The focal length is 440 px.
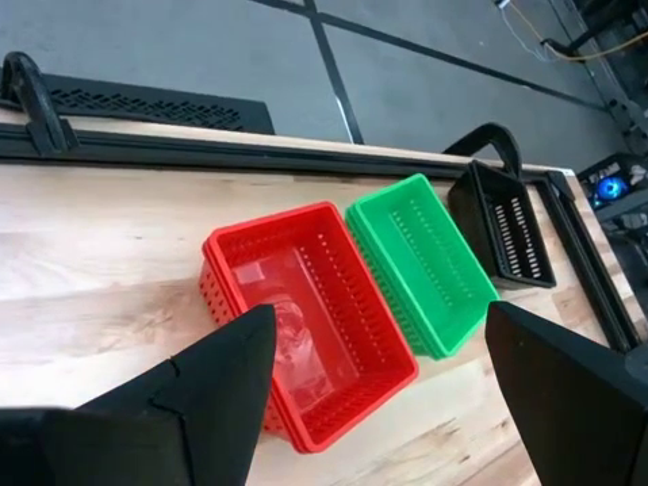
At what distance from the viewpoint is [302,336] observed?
1.184 ft

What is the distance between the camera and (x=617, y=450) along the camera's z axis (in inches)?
2.37

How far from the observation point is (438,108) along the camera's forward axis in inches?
94.93

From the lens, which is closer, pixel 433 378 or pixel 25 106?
pixel 25 106

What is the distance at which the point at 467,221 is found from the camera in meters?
0.541

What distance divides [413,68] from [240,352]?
8.555ft

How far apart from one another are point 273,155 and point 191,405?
374mm

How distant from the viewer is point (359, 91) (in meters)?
2.066

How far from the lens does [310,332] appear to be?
0.365m

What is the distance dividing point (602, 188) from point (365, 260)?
8.191 ft

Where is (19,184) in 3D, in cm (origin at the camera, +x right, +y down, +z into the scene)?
(-20.6, -3.9, 30.2)

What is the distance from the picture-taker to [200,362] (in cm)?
7.3

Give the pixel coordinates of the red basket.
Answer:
(309, 317)

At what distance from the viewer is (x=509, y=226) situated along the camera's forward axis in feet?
1.943

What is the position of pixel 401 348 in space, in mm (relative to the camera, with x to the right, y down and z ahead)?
(59, 81, 332)

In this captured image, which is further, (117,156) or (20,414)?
(117,156)

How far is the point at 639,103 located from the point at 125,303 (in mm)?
4697

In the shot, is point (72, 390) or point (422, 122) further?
point (422, 122)
